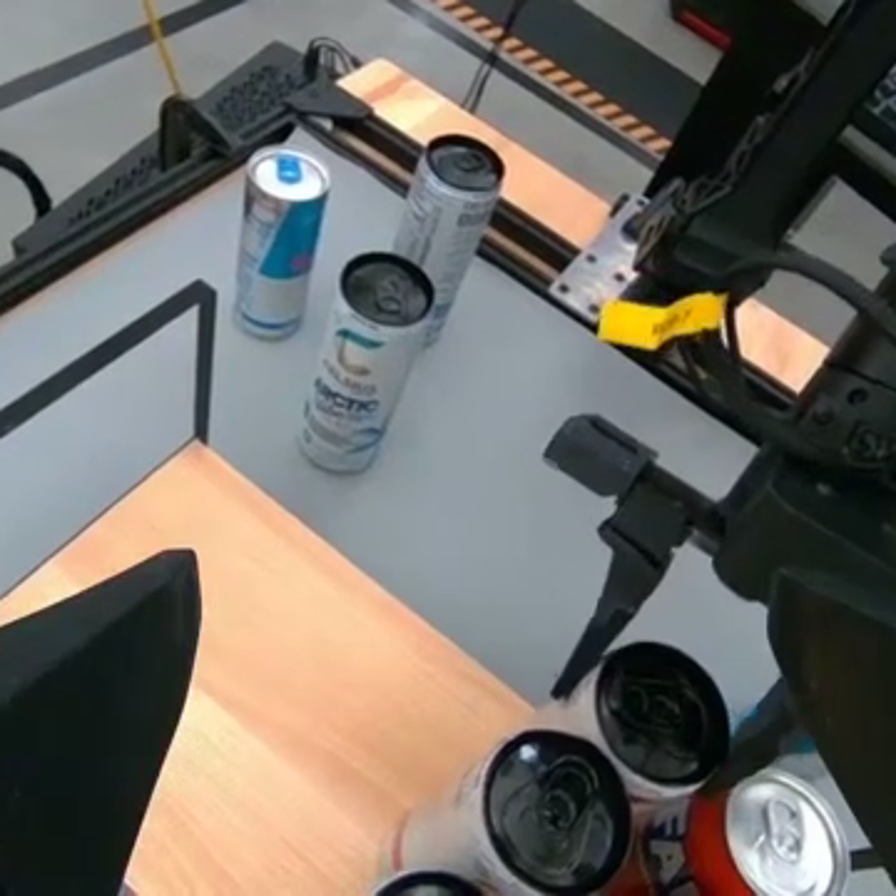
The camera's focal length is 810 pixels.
Trimming the picture from its left side, which would disappear sooner: the silver-grey can at pixel [456, 187] or the red can at pixel [742, 842]? -> The silver-grey can.
If a line-scan sensor read this frame column by column starting from the left edge, which would it capture first, the silver-grey can at pixel [456, 187] or the red can at pixel [742, 842]? -> The silver-grey can.
If this were one lens of a stereo pair, which would show the larger disparity between left and right images: the red can at pixel [742, 842] or the silver-grey can at pixel [456, 187]? -> The red can.
If the silver-grey can at pixel [456, 187] and the red can at pixel [742, 842] were towed in a line straight toward the camera, would the red can at pixel [742, 842] be in front? -> Yes.
